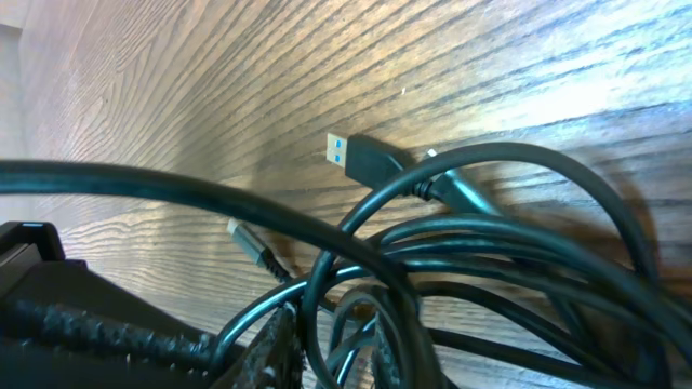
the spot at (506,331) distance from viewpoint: 4.1 in
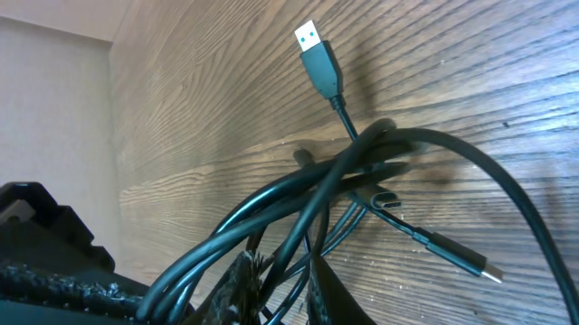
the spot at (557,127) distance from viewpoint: 4.7 in
